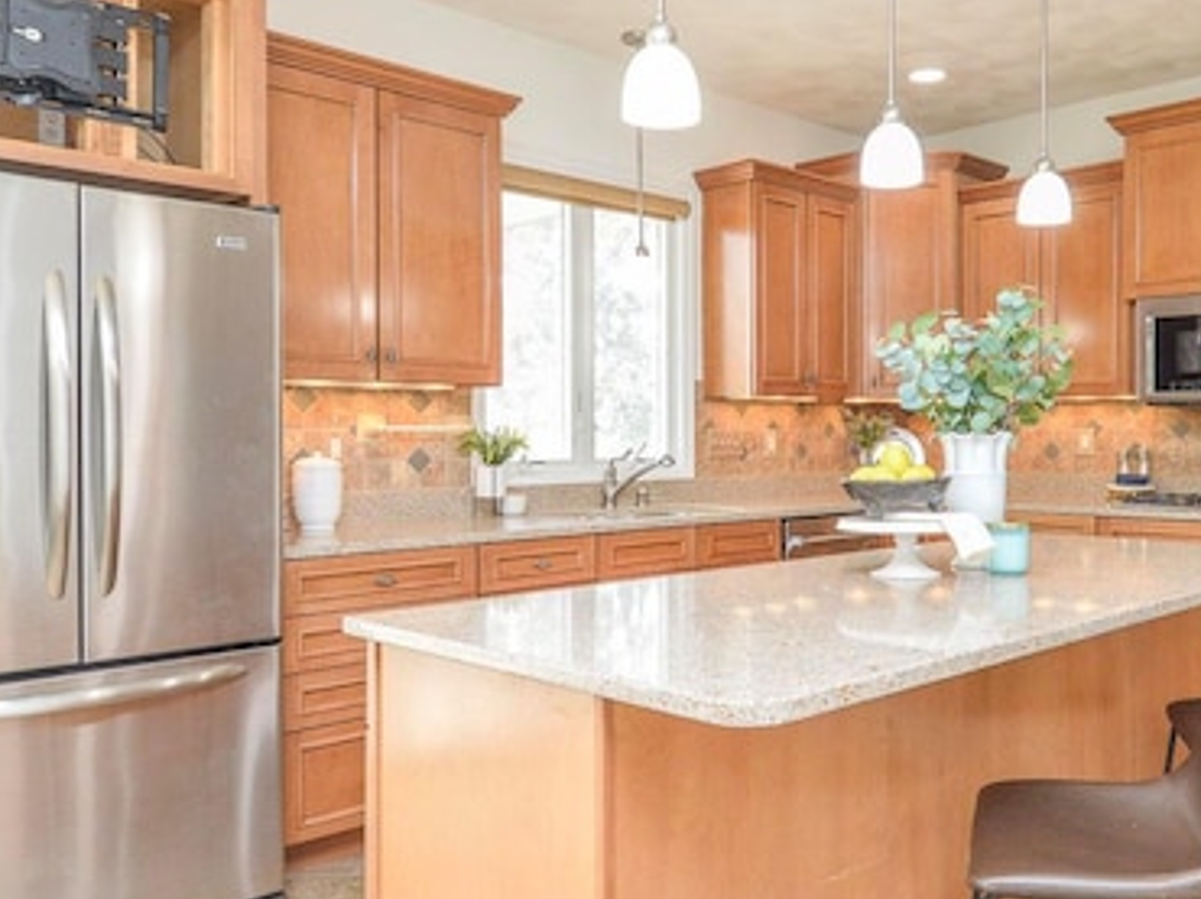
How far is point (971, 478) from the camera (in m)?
2.51
